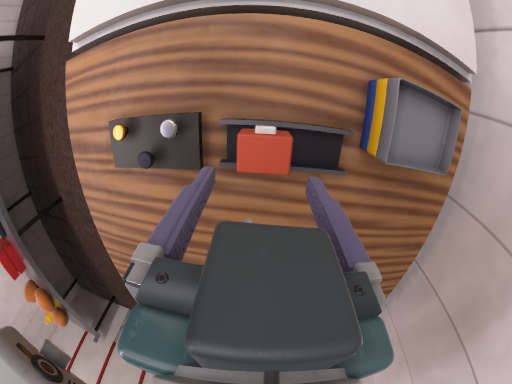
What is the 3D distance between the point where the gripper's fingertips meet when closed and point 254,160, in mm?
118

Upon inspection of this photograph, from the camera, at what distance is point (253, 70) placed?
295 mm

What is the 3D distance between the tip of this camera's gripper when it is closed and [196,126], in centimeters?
22.1

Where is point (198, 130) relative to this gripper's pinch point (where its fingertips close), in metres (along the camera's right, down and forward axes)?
(-0.109, -0.101, 0.161)

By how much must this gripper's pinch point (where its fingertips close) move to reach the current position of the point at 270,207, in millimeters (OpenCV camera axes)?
(27, 44, 250)

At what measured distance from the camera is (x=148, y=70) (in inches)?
11.47

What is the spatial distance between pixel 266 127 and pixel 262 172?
6.7 centimetres

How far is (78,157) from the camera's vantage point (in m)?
0.378

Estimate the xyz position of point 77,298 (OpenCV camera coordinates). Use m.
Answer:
(-3.657, 2.182, 2.330)

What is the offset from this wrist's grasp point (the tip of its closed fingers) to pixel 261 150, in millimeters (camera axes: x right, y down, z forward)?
(3, -49, 105)

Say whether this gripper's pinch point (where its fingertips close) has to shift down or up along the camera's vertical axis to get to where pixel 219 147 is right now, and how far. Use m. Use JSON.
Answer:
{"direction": "up", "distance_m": 0.075}

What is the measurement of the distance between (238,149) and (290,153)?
0.075 m

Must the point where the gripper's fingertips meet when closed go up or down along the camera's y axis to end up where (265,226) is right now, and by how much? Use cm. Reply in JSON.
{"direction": "down", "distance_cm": 2.0}

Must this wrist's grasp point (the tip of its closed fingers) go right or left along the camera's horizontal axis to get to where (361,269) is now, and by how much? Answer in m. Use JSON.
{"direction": "right", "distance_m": 0.043}

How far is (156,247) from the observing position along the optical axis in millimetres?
74

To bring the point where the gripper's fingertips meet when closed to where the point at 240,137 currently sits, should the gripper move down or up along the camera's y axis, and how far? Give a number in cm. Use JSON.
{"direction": "up", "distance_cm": 6.6}

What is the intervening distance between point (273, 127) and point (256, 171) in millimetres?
70

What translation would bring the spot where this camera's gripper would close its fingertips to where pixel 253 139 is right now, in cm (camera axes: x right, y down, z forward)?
(-0.8, -6.3, 9.8)

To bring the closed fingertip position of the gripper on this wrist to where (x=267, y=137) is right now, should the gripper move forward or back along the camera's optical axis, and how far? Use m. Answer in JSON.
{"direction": "forward", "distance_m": 0.096}

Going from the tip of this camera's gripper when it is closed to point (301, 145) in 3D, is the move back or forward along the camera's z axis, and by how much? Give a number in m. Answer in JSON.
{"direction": "forward", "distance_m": 0.180}
